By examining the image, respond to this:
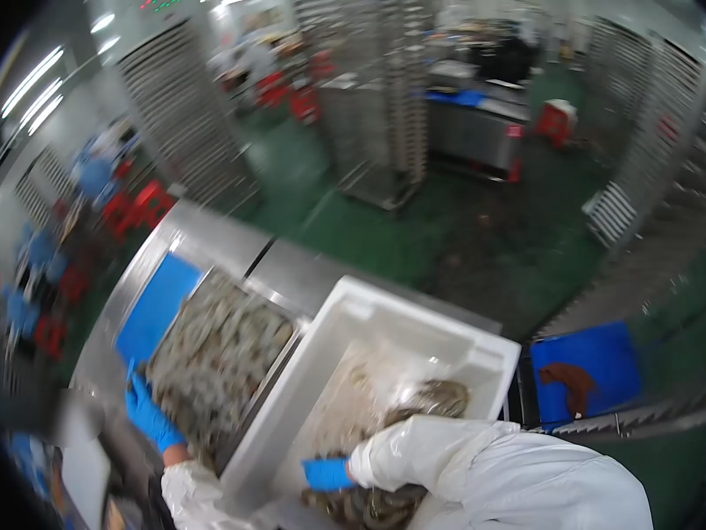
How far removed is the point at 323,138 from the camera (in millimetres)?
2248

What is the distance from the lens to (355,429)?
1.879 feet

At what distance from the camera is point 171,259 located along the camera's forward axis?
903mm

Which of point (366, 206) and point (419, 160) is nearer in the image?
point (419, 160)

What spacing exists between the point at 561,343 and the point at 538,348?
9.1 centimetres

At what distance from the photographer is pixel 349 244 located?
1.897 meters

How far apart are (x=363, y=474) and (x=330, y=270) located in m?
0.604

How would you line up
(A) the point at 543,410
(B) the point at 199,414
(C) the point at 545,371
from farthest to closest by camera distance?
(C) the point at 545,371 → (A) the point at 543,410 → (B) the point at 199,414

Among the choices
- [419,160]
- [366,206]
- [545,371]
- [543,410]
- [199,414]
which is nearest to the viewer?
[199,414]

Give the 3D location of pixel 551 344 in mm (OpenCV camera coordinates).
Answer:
(681, 284, 726)

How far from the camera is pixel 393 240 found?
6.216ft

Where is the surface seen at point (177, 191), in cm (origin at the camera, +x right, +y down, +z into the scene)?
(-141.8, -57.0, 179.4)

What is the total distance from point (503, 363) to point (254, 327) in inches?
20.03

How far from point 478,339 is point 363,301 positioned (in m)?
0.245

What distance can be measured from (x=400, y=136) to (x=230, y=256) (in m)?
1.117

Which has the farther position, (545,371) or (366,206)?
(366,206)

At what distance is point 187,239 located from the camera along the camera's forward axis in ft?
3.747

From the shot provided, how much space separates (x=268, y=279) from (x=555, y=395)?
104.3 centimetres

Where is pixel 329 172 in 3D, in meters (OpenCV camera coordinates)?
(-0.196, -0.752, 2.120)

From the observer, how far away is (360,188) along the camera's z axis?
1914 mm

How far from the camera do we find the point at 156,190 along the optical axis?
2.014 meters

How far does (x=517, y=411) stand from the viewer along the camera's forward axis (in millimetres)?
860
